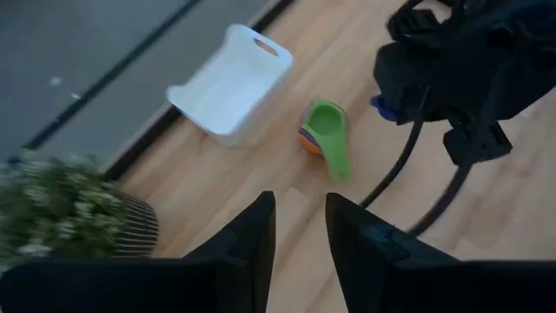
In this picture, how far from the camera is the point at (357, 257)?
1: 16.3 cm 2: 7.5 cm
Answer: 2
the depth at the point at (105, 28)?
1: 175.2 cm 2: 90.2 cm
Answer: 1
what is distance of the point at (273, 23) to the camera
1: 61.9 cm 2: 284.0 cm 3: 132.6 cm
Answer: 1
